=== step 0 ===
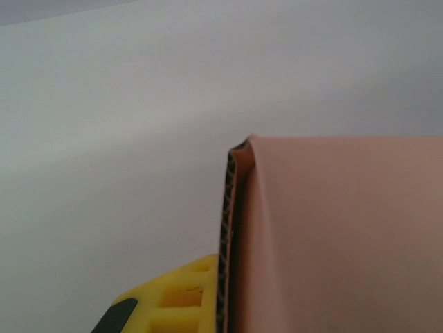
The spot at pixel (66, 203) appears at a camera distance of 6.3 in.
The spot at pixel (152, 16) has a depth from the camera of 11.8 in.
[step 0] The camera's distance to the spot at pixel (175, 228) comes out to 6.0 in.
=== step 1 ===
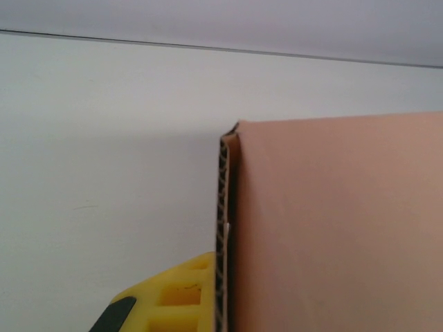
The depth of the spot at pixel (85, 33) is 15.3 in.
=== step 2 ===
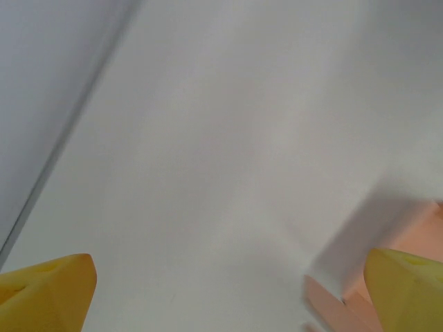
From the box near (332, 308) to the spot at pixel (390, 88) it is 8.5 in.
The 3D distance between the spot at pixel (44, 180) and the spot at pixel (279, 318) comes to 14.6 in.
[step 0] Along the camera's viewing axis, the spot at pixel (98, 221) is 6.0 in out.
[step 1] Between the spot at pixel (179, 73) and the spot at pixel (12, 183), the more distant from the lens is the spot at pixel (179, 73).
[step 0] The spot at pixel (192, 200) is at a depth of 6.4 in.
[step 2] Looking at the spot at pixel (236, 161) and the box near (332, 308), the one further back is the spot at pixel (236, 161).
